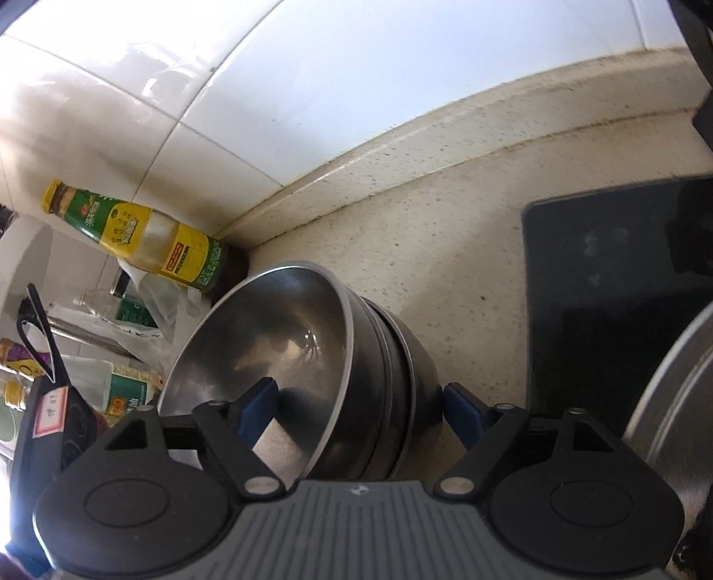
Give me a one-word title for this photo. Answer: Kitchen
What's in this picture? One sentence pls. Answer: A black gripper is positioned around a stack of metal bowls on a beige counter, with bottles to the left, a black panel to the right and a white tiled wall behind.
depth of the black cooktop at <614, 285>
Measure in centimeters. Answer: 12.4 cm.
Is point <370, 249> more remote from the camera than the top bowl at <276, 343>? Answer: Yes.
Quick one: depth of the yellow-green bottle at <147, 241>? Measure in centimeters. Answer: 29.9 cm.
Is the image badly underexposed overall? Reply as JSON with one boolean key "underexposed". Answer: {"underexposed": false}
